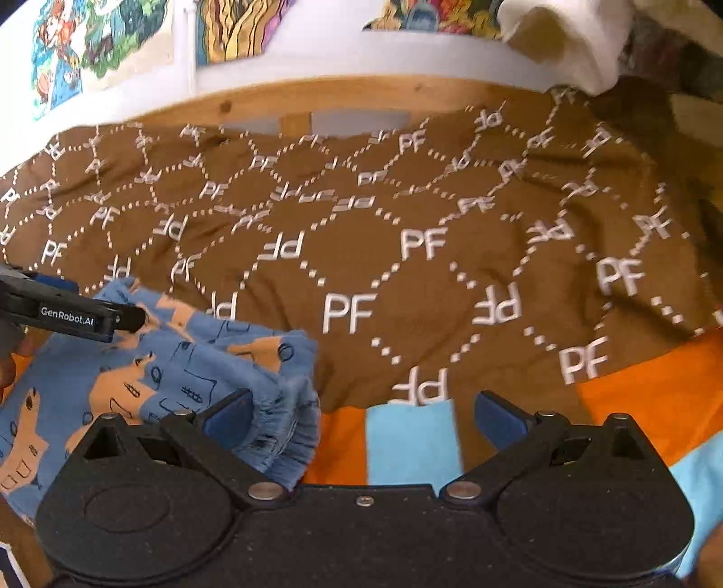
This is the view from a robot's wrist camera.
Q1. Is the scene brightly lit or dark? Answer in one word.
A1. Bright

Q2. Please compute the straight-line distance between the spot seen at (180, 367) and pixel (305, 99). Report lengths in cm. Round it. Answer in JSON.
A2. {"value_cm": 42}

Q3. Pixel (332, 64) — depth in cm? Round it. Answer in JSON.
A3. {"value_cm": 43}

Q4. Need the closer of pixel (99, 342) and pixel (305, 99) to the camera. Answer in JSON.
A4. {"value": "pixel (99, 342)"}

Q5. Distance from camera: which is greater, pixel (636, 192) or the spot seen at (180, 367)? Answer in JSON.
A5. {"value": "pixel (636, 192)"}

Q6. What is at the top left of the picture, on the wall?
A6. They are colorful pictures with cartoon-like drawings.

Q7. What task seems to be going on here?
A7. Someone seems to be handling or folding a piece of clothing or cloth using hand-held grippers.

